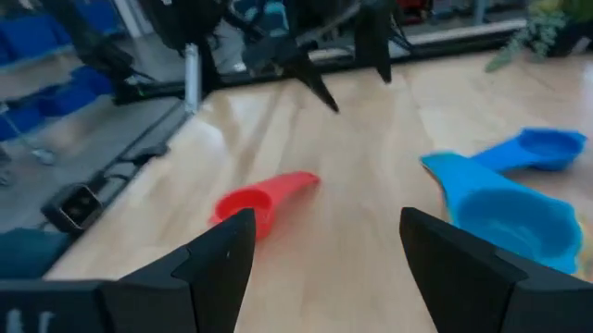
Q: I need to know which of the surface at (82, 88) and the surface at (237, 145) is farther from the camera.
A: The surface at (82, 88).
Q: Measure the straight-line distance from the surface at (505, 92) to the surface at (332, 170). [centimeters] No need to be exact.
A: About 30 centimetres.
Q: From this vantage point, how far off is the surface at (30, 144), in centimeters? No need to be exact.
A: About 261 centimetres.
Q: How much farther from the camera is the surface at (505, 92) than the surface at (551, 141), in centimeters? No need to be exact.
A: About 13 centimetres.
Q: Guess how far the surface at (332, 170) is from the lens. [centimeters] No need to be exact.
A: About 37 centimetres.
